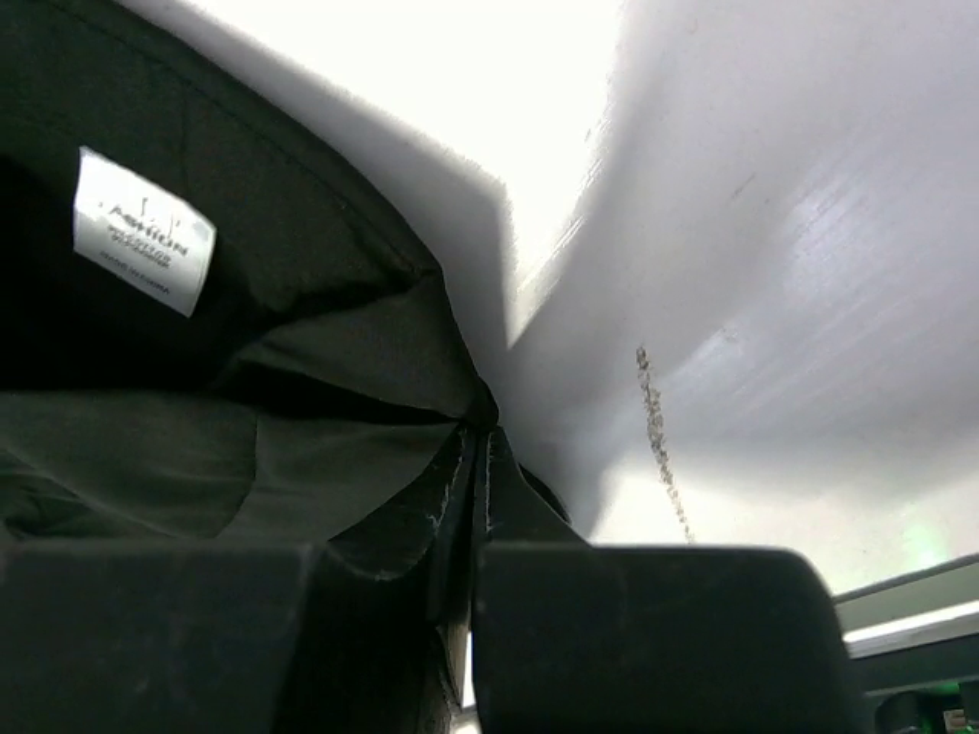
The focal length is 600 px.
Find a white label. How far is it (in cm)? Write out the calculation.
Location: (138, 230)
Opposite edges: (75, 197), (208, 271)
Size in the image = √((208 − 75)² + (271 − 197)²) = 152 px
True size ≈ 3.1 cm
Distance from the camera = focal length × true size / size in the image = 600 × 3.1 / 152 = 12.2 cm
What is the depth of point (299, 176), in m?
0.11
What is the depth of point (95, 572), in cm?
3.3
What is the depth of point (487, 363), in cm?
13.5
